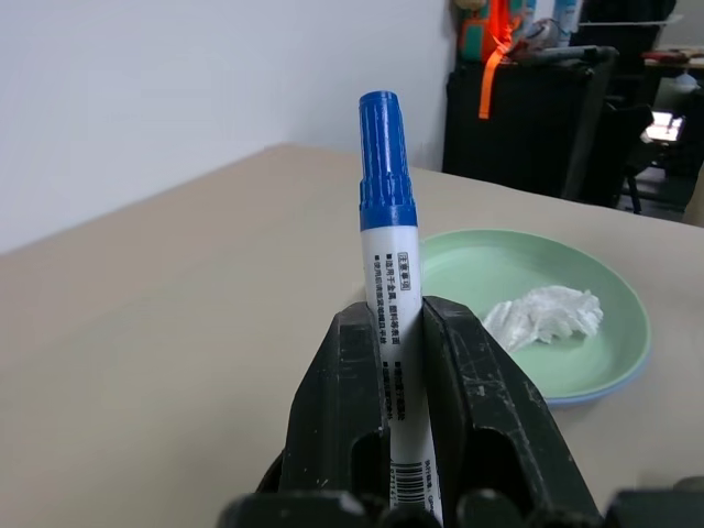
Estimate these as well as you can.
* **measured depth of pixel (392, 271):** 3.6 in
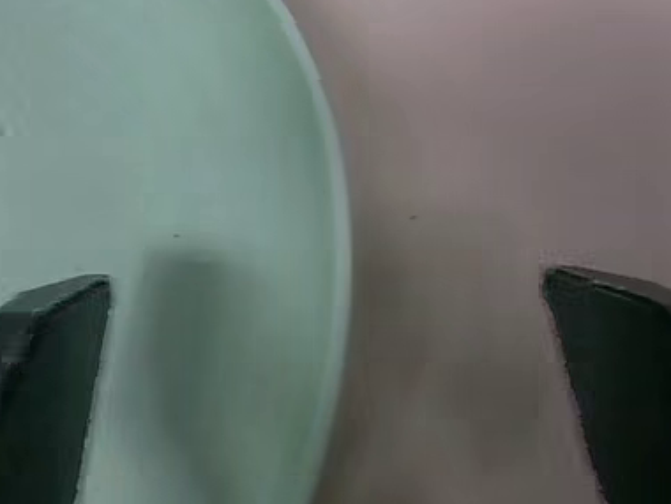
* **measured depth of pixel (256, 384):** 4.2 in
